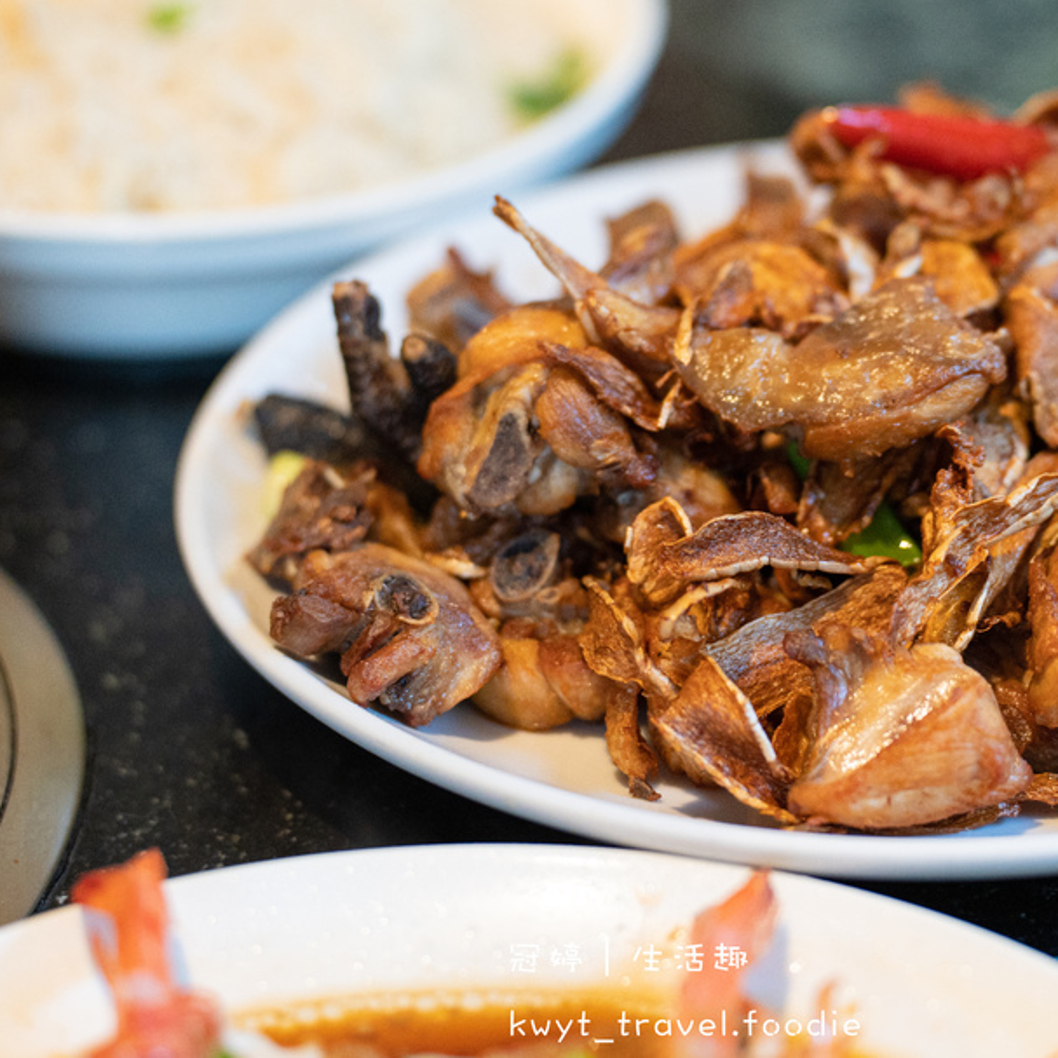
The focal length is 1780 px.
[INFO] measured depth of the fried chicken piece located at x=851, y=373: 29.4cm
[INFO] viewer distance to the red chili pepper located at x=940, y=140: 37.1cm
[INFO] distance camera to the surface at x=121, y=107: 44.7cm
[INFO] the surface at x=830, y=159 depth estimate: 37.1cm
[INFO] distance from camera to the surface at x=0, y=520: 38.1cm
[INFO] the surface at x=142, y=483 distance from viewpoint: 39.5cm
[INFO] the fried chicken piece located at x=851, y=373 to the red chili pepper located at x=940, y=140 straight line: 9.7cm
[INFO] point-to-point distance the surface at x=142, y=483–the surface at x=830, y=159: 16.7cm
